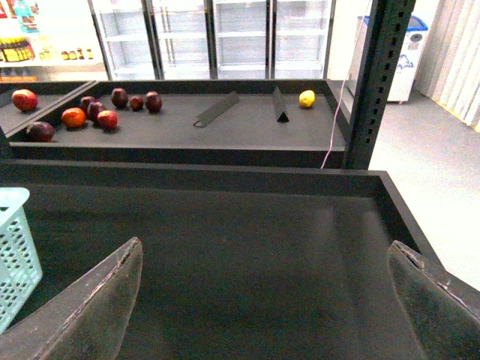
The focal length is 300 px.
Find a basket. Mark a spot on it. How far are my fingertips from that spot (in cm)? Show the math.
Where the fingertips would meet: pixel (263, 250), depth ≈ 10.0 cm
Basket: pixel (15, 251), depth ≈ 49.3 cm
Ahead = object depth - fingertip depth = 49.3 - 10.0 = 39.3 cm
Right of the fingertips ≈ -38.2 cm
Down from the fingertips ≈ 9.1 cm
Total distance = √(ahead² + right² + down²) = √(39.3² + (-38.2)² + 9.1²) = 55.6 cm
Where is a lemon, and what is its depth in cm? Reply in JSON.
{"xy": [307, 98], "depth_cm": 129.6}
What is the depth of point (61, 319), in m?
0.064
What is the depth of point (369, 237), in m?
0.669
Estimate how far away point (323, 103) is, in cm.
134.7
